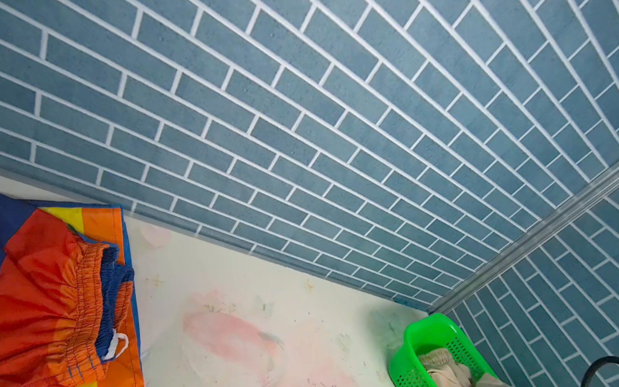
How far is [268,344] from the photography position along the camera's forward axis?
51.3 centimetres

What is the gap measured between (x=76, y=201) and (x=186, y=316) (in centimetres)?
25.5

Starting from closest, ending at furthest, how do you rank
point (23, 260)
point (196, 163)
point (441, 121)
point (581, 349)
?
point (23, 260), point (196, 163), point (441, 121), point (581, 349)

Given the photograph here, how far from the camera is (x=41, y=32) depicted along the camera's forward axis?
0.387 meters

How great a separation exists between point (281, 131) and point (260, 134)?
36mm

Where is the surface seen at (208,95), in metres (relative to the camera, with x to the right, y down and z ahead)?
(-0.148, -0.130, 0.463)

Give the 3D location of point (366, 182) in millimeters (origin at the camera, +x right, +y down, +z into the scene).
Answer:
(113, -17, 630)

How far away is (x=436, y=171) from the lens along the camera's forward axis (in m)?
0.653

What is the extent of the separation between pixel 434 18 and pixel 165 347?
582 mm

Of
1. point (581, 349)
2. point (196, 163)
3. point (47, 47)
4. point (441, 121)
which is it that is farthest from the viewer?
point (581, 349)

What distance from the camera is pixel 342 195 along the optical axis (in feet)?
2.084

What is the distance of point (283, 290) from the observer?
2.085 feet

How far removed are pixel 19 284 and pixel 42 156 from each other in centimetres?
22.1

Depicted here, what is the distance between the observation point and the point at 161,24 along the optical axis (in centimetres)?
39.9

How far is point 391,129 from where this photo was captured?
0.572m

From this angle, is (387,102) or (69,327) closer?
(69,327)

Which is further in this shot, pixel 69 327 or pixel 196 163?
pixel 196 163

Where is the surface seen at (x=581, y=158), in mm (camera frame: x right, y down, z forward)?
(605, -69, 710)

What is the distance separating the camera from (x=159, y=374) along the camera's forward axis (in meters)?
0.378

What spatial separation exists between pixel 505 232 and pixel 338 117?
594 millimetres

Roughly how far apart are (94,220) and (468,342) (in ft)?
2.690

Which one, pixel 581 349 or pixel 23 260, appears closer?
pixel 23 260

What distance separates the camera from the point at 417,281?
86.9cm
